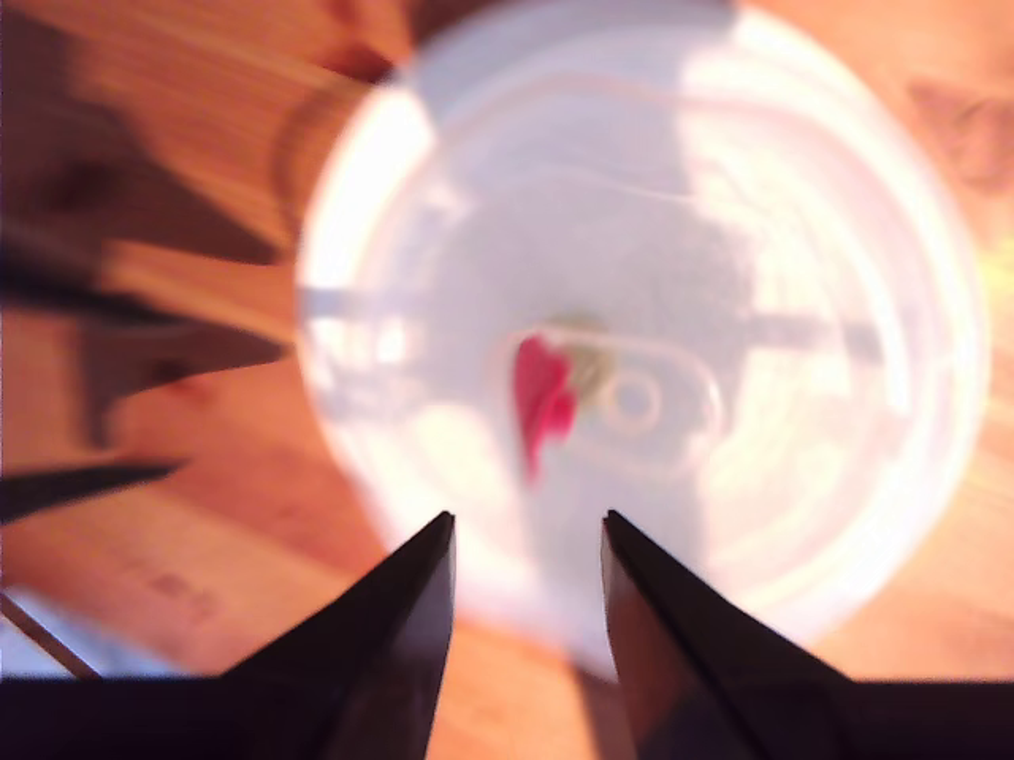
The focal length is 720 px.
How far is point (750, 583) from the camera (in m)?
0.229
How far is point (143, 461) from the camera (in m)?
0.303
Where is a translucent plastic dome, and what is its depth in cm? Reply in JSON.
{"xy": [636, 317], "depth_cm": 22.5}
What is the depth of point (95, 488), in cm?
18.9
